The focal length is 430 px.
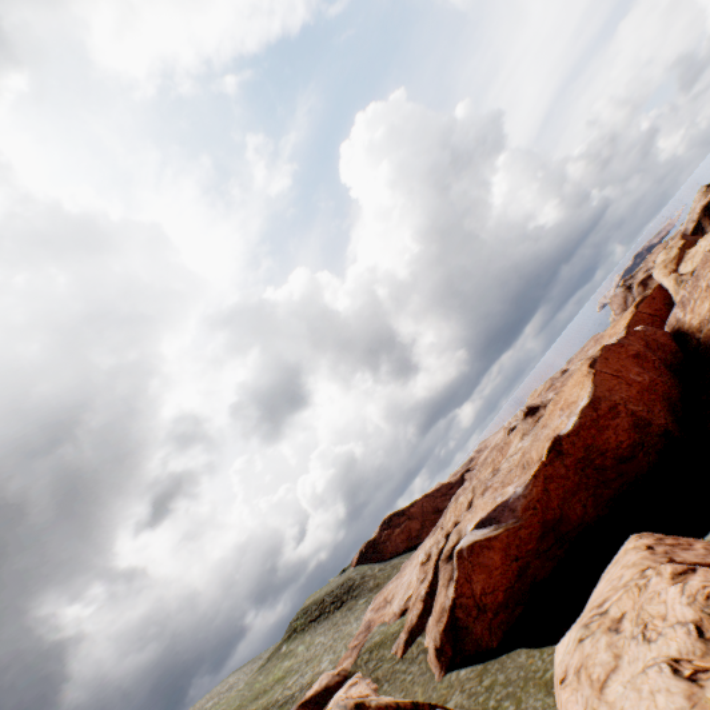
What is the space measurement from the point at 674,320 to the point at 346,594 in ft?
181

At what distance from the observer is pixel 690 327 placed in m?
46.3

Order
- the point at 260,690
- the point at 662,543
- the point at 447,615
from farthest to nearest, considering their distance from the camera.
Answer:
the point at 260,690 > the point at 447,615 > the point at 662,543

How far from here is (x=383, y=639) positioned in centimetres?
3714

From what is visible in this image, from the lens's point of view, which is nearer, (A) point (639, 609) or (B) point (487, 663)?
(A) point (639, 609)

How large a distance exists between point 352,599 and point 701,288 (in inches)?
2229

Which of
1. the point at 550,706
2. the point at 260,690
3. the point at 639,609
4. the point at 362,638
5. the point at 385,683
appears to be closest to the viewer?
the point at 639,609

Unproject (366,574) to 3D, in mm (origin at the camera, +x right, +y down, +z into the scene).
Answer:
(1658, 34405, 64863)

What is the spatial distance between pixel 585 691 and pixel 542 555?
16.2 m

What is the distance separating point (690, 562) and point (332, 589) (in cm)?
5788

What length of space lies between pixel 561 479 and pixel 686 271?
43168 millimetres

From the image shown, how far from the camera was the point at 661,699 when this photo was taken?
38.9 feet

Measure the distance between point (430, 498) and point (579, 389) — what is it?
4664 centimetres

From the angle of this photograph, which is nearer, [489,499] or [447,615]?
[447,615]

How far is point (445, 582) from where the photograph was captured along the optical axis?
3070 centimetres

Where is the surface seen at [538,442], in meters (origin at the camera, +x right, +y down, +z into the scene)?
(16.50, 8.12, 39.13)

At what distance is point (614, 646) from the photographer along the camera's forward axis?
50.6 ft

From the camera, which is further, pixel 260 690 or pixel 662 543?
pixel 260 690

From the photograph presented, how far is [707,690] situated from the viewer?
11.3 meters

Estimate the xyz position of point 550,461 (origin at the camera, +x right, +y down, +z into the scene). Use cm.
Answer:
(1425, 795, 3168)

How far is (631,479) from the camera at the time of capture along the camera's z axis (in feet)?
110

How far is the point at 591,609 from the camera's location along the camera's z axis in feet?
60.1

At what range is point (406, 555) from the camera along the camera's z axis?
218ft
